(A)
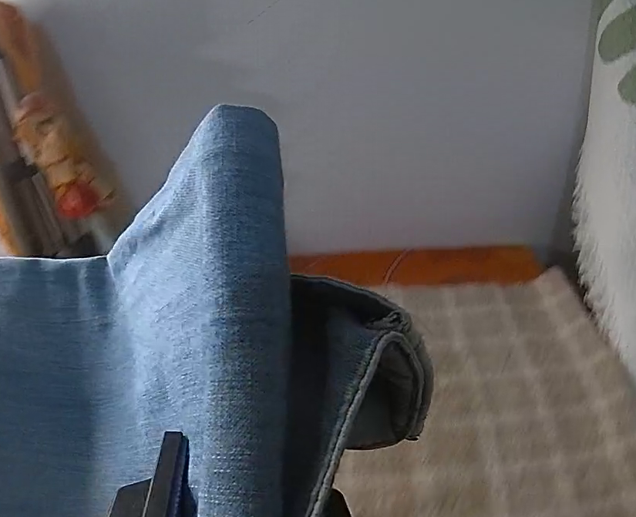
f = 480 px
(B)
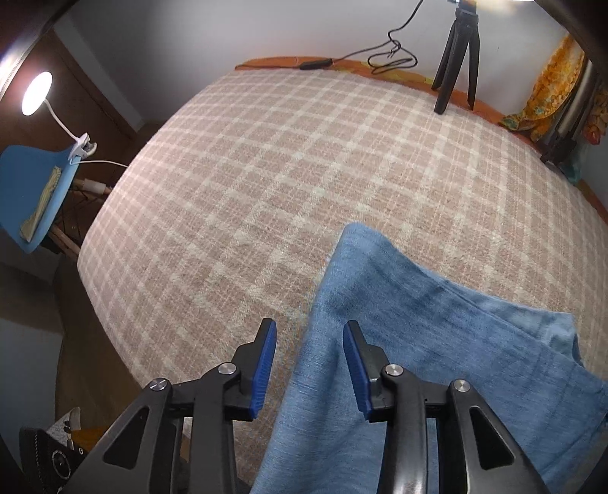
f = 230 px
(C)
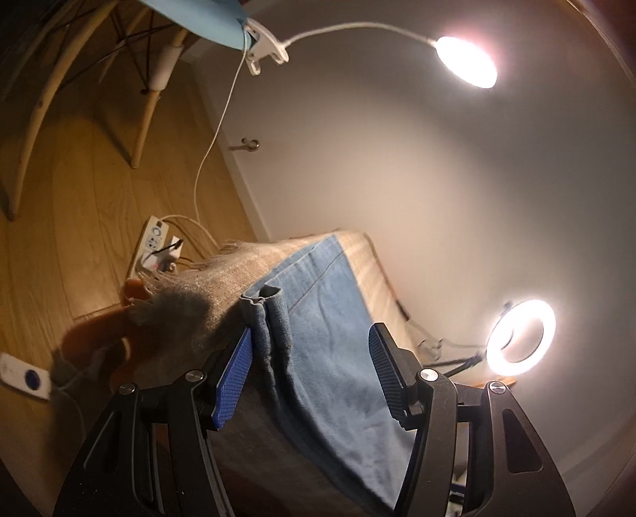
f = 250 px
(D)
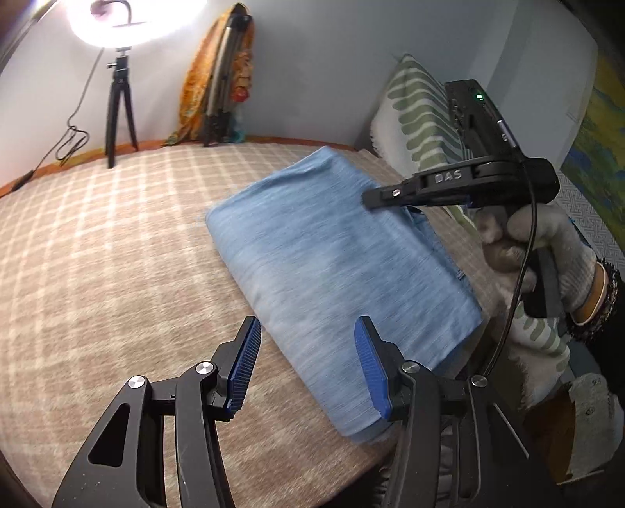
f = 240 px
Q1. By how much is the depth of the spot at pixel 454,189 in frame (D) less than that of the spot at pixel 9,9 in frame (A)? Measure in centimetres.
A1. 15.7 cm.

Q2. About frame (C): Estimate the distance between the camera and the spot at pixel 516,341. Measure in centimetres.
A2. About 54.9 cm.

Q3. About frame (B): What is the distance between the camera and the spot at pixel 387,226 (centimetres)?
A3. About 20.2 cm.

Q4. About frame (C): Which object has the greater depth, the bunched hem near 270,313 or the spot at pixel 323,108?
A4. The spot at pixel 323,108.

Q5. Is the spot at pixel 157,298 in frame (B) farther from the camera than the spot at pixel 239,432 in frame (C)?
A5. Yes.

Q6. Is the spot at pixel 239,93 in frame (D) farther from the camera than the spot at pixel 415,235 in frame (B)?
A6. Yes.

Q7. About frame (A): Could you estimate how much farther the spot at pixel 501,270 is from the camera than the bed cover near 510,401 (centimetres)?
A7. About 13.4 cm.

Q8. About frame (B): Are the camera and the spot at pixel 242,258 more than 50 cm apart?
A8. No.

